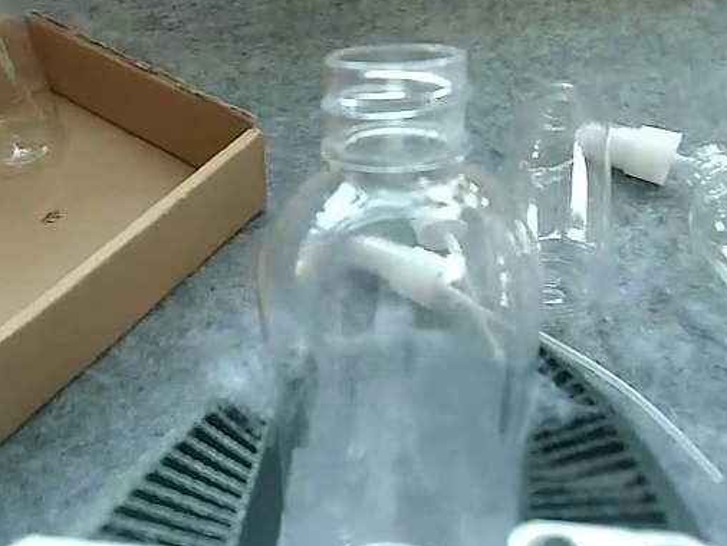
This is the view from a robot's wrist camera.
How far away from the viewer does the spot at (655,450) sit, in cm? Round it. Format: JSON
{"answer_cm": 21}

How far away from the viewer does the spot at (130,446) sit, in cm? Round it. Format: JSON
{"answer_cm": 21}

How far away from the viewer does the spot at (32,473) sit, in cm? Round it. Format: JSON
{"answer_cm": 20}

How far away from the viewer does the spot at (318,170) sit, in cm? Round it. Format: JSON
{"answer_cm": 30}

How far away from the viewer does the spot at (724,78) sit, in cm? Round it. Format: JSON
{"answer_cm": 35}

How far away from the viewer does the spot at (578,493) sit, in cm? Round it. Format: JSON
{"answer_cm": 9}

